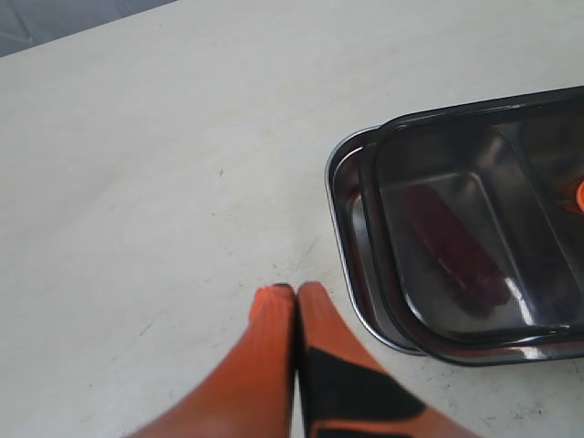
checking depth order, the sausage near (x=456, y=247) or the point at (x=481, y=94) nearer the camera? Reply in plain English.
In this photo, of the sausage near (x=456, y=247) and the point at (x=481, y=94), the one closer to the camera is the sausage near (x=456, y=247).
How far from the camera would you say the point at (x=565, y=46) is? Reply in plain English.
In camera coordinates, the point at (x=565, y=46) has a depth of 0.393 m.
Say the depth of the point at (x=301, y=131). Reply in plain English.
In this image, the depth of the point at (x=301, y=131) is roughly 0.383 m.
